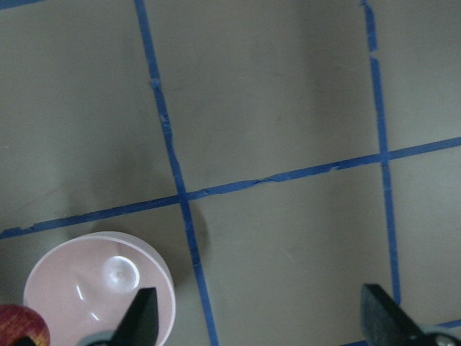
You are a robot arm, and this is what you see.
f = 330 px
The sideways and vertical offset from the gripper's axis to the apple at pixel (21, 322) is 18.4 cm to the left and 7.4 cm down.
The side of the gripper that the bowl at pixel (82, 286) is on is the left.
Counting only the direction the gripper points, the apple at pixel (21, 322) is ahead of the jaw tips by 10.5 cm.
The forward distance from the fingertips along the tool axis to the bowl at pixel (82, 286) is 23.4 cm.
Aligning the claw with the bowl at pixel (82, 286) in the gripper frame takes 19.3 cm to the left and 10.1 cm down.
